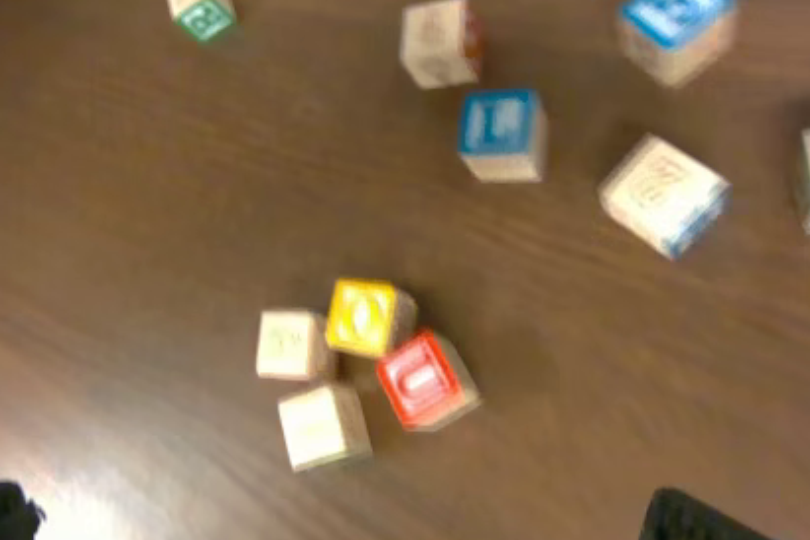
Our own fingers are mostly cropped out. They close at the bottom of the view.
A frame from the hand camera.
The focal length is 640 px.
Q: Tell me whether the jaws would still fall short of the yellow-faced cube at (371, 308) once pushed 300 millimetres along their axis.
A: no
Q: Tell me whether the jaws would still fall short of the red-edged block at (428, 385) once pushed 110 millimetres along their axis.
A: yes
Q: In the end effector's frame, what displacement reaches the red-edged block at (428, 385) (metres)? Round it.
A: 0.04 metres right, 0.08 metres down and 0.16 metres forward
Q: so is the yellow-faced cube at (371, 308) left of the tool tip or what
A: no
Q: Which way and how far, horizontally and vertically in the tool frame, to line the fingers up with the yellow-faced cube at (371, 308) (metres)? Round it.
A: 0.02 metres right and 0.06 metres down
